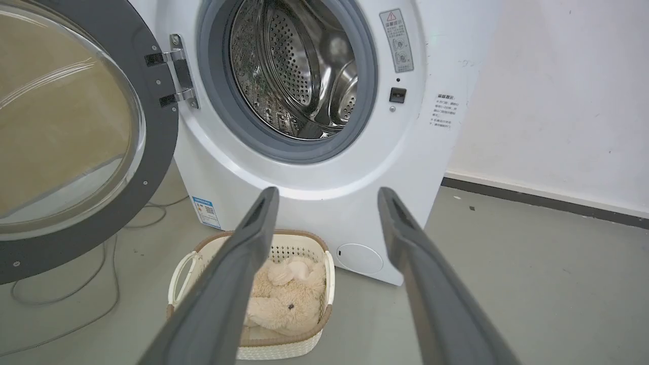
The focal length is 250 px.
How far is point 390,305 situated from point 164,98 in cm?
65.9

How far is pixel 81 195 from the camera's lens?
384mm

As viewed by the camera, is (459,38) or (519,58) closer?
(459,38)

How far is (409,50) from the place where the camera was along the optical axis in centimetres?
33.3

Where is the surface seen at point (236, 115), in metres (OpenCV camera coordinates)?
(-0.182, -0.138, 0.518)

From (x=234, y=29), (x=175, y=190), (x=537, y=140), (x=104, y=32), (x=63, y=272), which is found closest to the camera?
(x=104, y=32)

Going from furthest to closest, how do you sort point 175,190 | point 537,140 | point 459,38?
point 175,190
point 537,140
point 459,38

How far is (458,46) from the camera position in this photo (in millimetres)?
298

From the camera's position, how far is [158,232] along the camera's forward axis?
2.503 ft

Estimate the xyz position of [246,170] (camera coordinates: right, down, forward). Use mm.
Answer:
(-176, -26, 572)

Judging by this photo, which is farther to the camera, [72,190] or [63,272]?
[63,272]

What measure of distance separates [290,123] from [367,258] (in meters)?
0.482

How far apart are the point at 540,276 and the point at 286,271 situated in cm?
69.1

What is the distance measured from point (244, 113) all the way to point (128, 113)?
0.210 metres

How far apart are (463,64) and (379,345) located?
21.40 inches

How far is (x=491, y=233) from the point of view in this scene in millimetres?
779

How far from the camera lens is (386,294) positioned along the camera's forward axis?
0.616 meters

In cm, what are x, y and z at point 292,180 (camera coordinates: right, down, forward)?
(-6.5, -0.3, 53.7)

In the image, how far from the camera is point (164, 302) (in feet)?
1.915

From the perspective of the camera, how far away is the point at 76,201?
37.8cm

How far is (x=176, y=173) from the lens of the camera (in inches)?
39.78

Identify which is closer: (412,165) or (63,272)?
(412,165)

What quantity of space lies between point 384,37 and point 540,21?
1.904 feet
